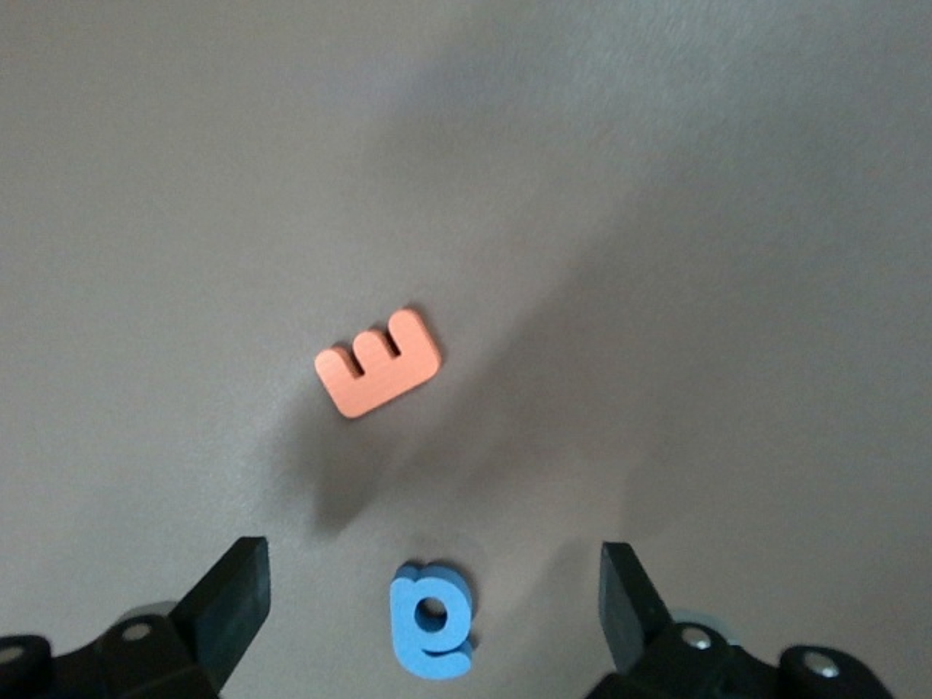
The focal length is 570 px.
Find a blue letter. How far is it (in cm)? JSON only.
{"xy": [431, 644], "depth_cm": 16.8}
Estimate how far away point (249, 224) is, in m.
0.16
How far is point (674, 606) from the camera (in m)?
0.17
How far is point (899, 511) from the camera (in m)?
0.16
